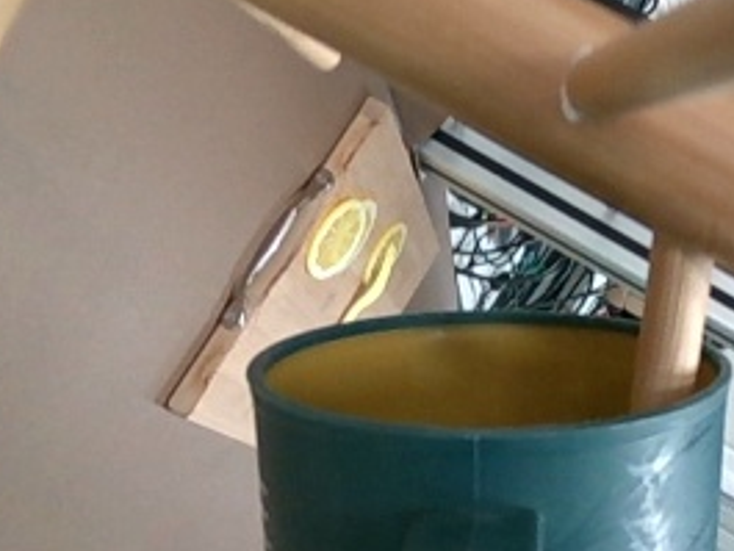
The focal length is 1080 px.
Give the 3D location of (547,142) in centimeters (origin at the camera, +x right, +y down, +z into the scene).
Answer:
(2.5, -1.9, 15.1)

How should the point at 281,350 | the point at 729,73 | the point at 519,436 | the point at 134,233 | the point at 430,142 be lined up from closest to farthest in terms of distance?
the point at 729,73 < the point at 519,436 < the point at 281,350 < the point at 134,233 < the point at 430,142

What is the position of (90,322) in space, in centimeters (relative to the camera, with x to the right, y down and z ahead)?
(-13.3, 2.4, 55.2)

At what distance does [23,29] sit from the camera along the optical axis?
405 millimetres

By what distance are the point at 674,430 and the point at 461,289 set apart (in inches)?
45.25

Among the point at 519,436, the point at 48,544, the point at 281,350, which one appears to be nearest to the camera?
the point at 519,436

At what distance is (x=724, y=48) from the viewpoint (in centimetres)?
10.4

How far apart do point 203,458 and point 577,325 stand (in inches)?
25.11

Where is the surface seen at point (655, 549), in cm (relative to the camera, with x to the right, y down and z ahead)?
(4.1, 3.9, 14.7)

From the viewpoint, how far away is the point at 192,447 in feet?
2.520

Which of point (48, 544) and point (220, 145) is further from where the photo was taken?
point (48, 544)

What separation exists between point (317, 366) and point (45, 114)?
0.285 metres

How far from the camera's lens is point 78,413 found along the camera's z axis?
594 millimetres

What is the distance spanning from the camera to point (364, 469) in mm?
144

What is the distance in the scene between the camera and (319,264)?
73.1 centimetres

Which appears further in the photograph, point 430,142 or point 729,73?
point 430,142

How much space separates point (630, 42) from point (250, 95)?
456mm

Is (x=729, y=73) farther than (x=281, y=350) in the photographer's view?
No

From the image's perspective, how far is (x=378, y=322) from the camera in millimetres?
199

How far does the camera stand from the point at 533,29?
0.149 meters

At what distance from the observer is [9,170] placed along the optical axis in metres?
0.439

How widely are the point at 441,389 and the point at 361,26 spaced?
2.80 inches
